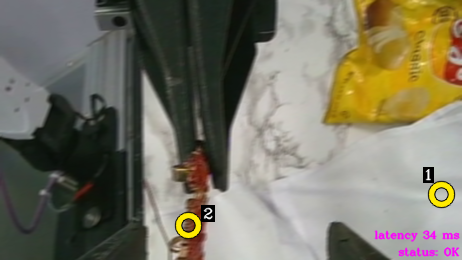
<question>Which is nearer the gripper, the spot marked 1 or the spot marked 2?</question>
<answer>spot marked 2</answer>
